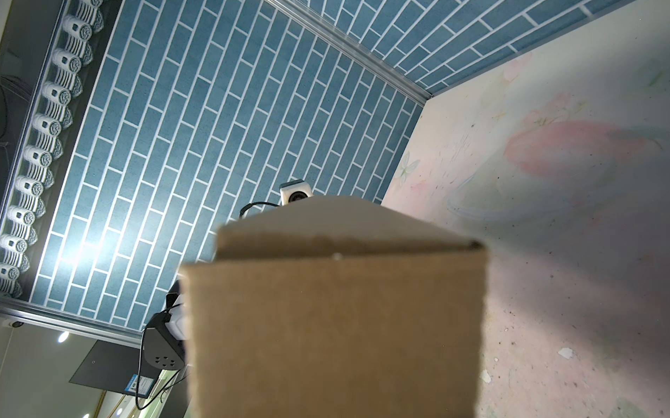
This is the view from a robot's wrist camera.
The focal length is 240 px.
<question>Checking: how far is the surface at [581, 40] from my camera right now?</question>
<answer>Roughly 0.349 m.</answer>
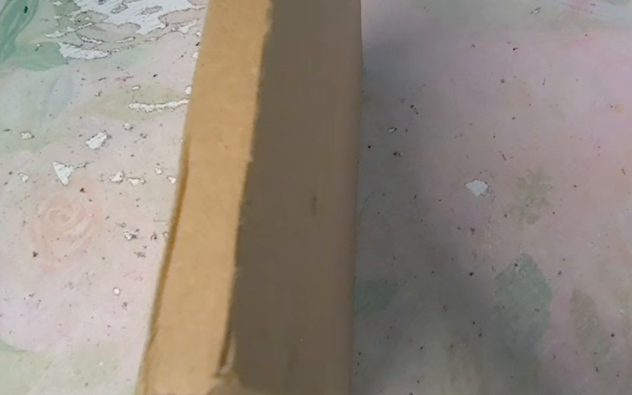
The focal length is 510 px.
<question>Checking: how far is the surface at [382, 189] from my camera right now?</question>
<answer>Roughly 0.292 m.</answer>
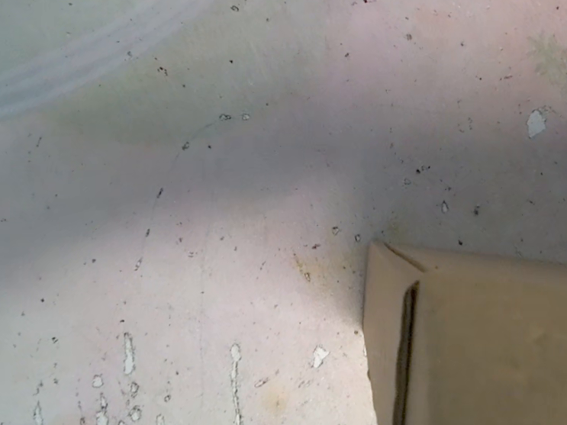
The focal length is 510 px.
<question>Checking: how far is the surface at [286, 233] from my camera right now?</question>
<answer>Roughly 0.247 m.</answer>
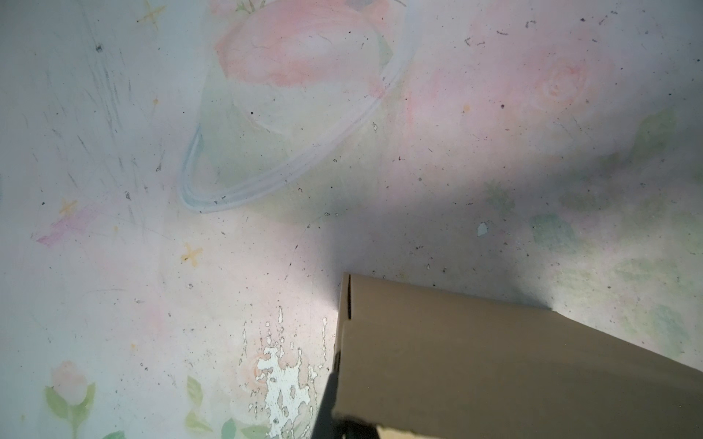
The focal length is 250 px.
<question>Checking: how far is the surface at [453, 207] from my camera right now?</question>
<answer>Roughly 0.237 m.</answer>
